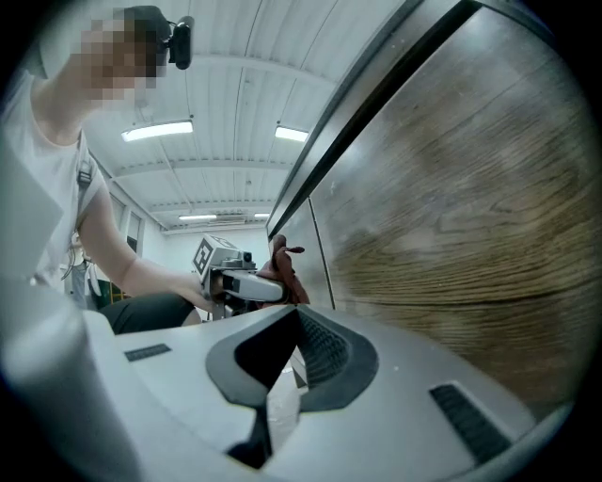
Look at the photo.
- how far past pixel (293,124) is pixel (257,148), depth-wise
Report lengths in feet. Return JSON.
- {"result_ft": 1.1}
- how far past pixel (349,151) is pixel (231,113), depth-wise
Report lengths in feet. Return JSON.
- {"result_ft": 4.7}
- how far past pixel (277,313) is pixel (276,143), depth-wise
Report lengths in feet. Return JSON.
- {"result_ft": 7.6}
- How far away does pixel (391,118) sit from the point where this was shot in feet? Return JSON.
- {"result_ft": 0.3}
- How far would I have to move to get from pixel (391,118) to pixel (349,151) in a straight line in feet? Return JSON.
- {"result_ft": 0.2}
- I need the actual distance from pixel (276,143) to pixel (293,124), not the on-screen one. Report lengths in feet. Return JSON.
- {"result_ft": 1.6}
